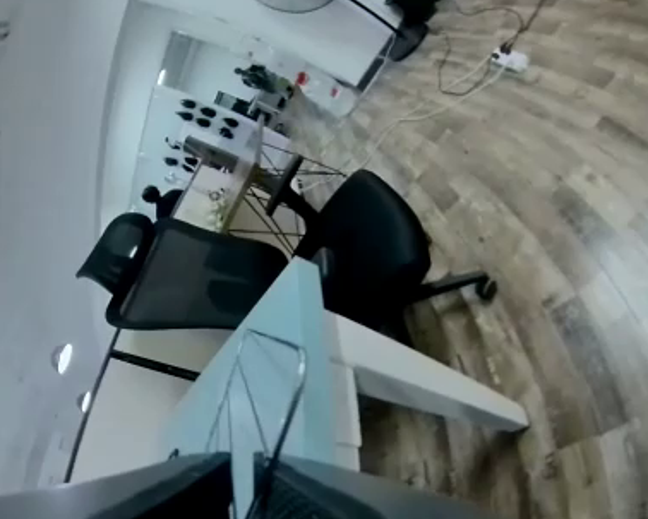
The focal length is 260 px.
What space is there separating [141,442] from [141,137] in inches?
187.69

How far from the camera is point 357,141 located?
2.13m

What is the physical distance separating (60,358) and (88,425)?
385.4 centimetres

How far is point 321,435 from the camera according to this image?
134mm

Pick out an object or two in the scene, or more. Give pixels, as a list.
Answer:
- wire rack [275,377]

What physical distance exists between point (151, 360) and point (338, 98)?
8.888ft

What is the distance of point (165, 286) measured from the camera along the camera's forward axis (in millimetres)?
673

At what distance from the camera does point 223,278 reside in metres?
0.78

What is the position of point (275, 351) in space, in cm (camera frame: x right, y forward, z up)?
(-3.7, 19.3, -7.3)

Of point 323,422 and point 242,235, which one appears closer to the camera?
point 323,422

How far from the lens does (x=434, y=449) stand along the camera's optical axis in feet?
2.26

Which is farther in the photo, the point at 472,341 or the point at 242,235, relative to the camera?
the point at 242,235

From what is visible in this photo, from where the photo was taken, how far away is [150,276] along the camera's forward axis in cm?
68.0

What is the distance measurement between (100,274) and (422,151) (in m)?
1.55

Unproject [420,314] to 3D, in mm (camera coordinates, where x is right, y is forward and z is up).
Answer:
(383, 1019, -200)

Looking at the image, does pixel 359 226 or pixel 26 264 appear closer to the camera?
pixel 359 226

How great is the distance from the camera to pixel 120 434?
0.51 meters

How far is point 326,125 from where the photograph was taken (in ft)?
9.49
